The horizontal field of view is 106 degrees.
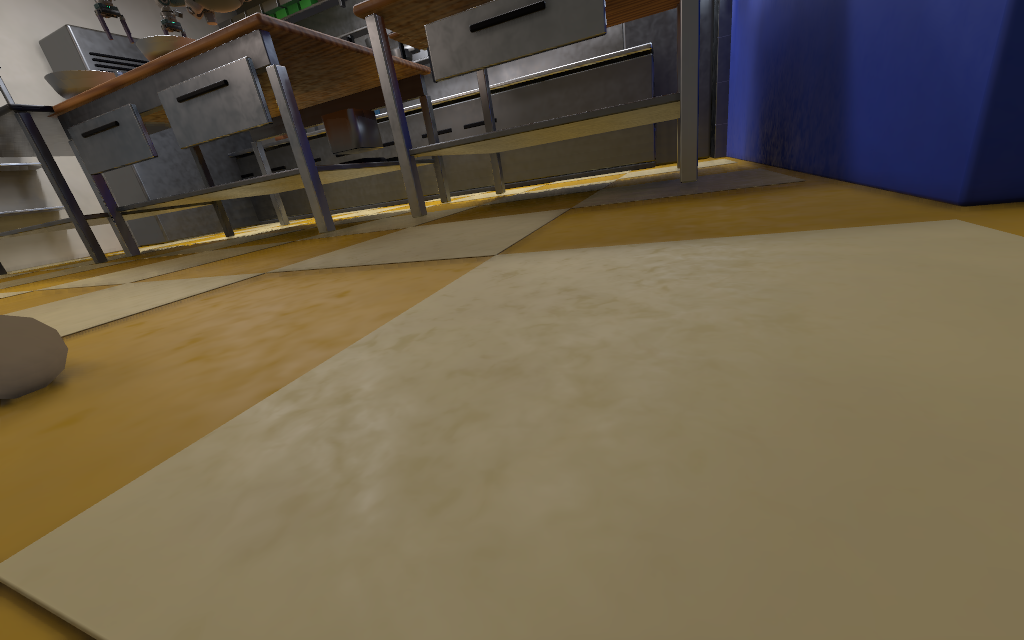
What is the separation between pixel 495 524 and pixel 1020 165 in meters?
0.895

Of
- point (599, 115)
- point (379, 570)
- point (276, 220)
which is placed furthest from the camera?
point (276, 220)

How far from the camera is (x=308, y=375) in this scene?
0.380 meters

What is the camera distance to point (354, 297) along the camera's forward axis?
0.668m

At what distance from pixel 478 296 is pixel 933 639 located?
476mm

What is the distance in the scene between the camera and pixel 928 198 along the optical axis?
681 mm

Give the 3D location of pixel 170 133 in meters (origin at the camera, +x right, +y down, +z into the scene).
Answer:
(-3.897, -2.128, 4.439)

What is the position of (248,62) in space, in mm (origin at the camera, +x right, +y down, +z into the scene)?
(-1118, -1093, 1651)

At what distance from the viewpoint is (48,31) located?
13.058ft

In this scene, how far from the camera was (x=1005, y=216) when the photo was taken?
53.0cm

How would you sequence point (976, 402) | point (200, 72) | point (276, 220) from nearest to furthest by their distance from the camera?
1. point (976, 402)
2. point (200, 72)
3. point (276, 220)

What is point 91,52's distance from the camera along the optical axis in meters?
3.817

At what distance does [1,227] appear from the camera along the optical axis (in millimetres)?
3694

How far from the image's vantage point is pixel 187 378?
17.14 inches

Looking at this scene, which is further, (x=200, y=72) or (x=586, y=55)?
(x=586, y=55)

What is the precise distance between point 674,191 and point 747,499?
55.42 inches

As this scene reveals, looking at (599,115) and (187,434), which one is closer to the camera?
(187,434)

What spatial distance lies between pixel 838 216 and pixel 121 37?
6360 mm

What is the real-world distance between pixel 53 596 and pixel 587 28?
171.0 centimetres

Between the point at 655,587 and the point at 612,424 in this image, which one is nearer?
the point at 655,587

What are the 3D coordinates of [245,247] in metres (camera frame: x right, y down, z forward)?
(-1.386, -0.377, 2.022)

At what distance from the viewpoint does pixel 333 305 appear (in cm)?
63.9

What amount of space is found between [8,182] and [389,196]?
11.495ft
